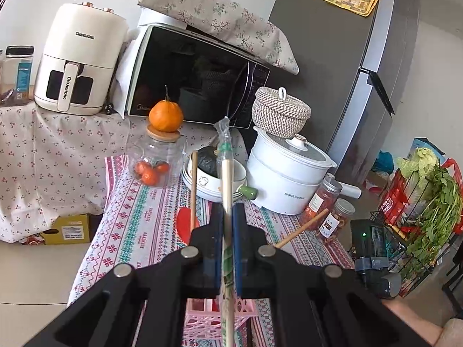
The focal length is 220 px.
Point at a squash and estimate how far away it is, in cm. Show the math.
Pixel: (165, 115)
Endpoints: (155, 104), (180, 125)
Apparent size = sqrt((180 - 155)^2 + (125 - 104)^2) = 33 px
Real size ≈ 7.3 cm
Distance = focal length * real size / apparent size = 220 * 7.3 / 33 = 48.7 cm
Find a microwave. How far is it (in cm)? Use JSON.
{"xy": [214, 80], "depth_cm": 61.7}
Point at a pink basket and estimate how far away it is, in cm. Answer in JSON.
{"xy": [202, 322], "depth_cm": 17.8}
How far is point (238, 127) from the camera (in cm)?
76.1
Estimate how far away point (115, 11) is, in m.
0.58
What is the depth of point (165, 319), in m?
0.04
